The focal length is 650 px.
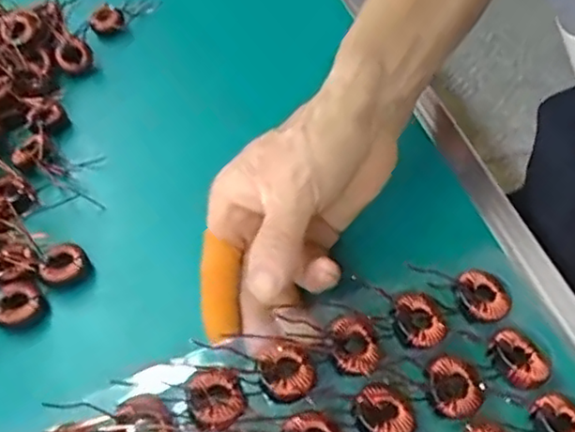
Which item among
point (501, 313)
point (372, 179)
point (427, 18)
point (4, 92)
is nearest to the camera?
point (501, 313)

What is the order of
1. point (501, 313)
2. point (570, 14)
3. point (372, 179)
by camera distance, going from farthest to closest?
point (372, 179) > point (501, 313) > point (570, 14)

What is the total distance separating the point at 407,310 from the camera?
309 millimetres

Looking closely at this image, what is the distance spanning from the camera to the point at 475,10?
416mm

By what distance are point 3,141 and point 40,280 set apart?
0.13 m

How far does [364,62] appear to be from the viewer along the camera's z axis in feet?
1.14

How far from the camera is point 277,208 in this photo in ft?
1.02

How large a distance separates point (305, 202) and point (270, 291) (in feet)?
0.15

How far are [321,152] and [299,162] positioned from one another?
0.01 m

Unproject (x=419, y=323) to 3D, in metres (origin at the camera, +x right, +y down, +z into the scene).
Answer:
(0.063, 0.051, 0.309)

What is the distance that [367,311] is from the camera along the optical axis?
31.1cm

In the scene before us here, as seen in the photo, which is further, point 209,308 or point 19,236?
point 19,236

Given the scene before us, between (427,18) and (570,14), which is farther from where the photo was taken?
(427,18)

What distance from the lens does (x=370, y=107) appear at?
0.34 metres

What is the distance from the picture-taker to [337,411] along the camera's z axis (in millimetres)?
290

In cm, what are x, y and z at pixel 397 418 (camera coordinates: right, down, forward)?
(4.8, 8.7, 28.3)

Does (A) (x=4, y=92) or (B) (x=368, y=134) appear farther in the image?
(A) (x=4, y=92)

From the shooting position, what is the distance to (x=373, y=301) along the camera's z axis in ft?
1.03

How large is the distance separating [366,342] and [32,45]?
355 millimetres

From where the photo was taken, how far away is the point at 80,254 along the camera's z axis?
380 mm

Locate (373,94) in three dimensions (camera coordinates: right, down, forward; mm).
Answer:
(45, -64, 342)

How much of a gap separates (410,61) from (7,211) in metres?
0.25

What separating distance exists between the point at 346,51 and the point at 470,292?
0.478ft
